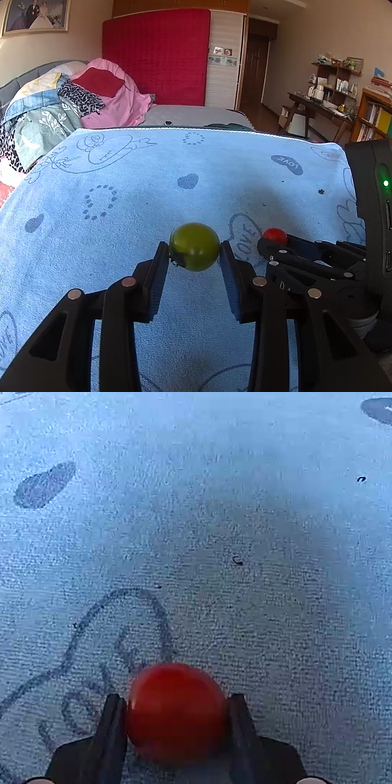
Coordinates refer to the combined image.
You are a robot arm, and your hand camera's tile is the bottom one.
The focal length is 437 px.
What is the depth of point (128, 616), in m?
0.16
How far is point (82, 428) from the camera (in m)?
0.25
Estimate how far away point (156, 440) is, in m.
0.23
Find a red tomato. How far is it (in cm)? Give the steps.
Location: (177, 713)
Opposite edges: (126, 714), (227, 714)
Span in the image = 227 - 126 = 101 px
Actual span: about 2.7 cm
Distance from the camera = focal length * actual span / span in the image = 437 * 2.7 / 101 = 11.7 cm
